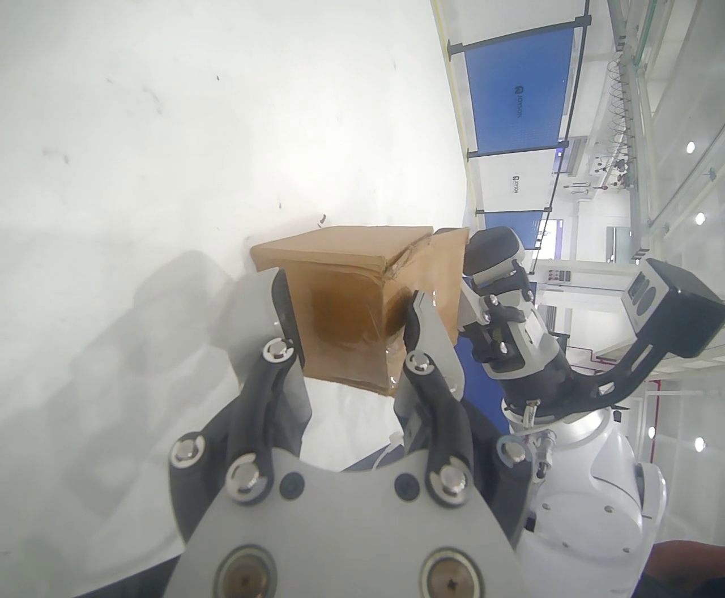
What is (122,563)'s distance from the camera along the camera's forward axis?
0.343ft

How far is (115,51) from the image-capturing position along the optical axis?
86 mm

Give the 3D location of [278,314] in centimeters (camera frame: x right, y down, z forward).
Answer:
(-2.5, 0.5, 9.1)

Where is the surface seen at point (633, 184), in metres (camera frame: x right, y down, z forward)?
(6.394, -2.593, 5.655)

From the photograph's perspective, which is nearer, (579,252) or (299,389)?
(299,389)

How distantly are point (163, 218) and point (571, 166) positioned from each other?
8840 mm

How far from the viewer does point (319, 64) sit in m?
0.178

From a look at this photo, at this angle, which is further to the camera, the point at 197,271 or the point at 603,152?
the point at 603,152

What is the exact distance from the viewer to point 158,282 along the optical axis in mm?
110

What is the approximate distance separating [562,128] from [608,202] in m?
4.866

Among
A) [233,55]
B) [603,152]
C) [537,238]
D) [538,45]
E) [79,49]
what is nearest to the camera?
[79,49]

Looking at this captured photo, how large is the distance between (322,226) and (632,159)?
29.162ft

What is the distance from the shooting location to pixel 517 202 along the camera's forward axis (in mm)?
4296

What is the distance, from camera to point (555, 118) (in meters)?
2.832

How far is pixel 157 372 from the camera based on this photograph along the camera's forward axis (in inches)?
4.46

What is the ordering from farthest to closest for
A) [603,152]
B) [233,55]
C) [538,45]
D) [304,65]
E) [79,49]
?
[603,152] > [538,45] > [304,65] > [233,55] > [79,49]

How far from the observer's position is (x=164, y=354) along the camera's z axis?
115 mm

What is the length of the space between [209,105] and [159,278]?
0.268ft

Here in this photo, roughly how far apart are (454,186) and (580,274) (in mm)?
7324

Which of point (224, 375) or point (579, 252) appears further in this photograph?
point (579, 252)

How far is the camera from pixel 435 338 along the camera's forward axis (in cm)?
9.8

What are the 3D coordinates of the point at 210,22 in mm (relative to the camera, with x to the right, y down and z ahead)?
(-64, -126, 112)

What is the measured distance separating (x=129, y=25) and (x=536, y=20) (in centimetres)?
345.6
